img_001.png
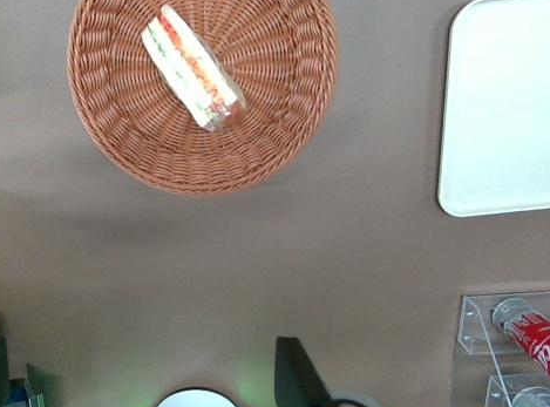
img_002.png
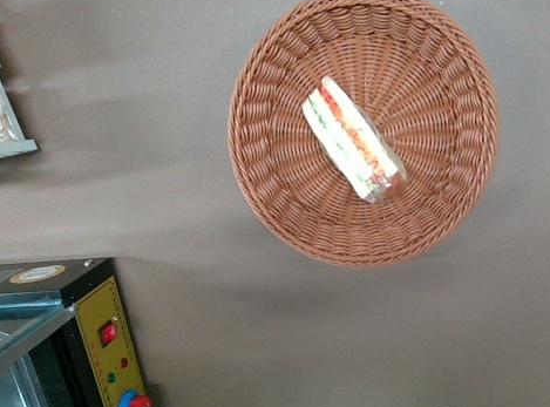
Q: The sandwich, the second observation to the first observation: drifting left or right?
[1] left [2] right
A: 1
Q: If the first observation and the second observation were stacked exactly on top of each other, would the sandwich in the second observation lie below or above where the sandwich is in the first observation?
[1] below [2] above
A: 1
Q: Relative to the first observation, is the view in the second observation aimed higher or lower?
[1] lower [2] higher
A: 2
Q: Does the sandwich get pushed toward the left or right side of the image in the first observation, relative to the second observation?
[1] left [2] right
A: 1
